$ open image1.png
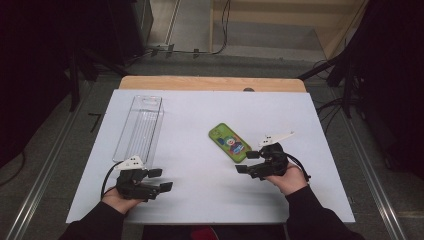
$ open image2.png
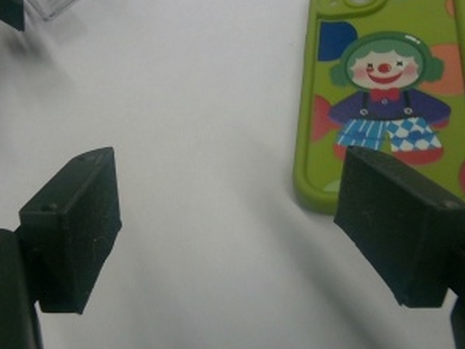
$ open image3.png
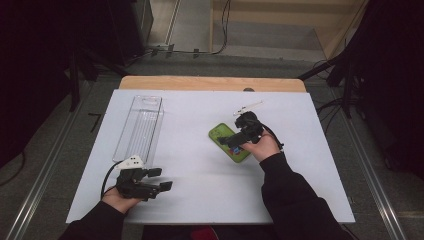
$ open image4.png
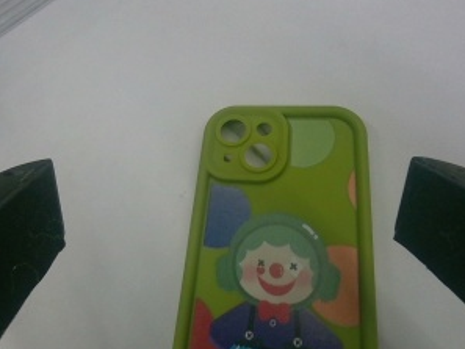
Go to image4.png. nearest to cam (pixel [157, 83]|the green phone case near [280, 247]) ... green phone case near [280, 247]
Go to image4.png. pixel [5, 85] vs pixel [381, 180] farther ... pixel [5, 85]
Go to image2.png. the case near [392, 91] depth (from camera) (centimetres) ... 16.4
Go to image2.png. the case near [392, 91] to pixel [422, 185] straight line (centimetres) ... 9.6
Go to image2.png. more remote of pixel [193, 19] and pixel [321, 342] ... pixel [193, 19]
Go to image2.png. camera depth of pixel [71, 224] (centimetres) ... 6.9
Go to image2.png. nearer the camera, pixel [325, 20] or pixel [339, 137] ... pixel [339, 137]
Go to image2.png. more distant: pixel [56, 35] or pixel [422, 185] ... pixel [56, 35]
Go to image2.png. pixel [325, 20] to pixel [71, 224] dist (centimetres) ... 17.9
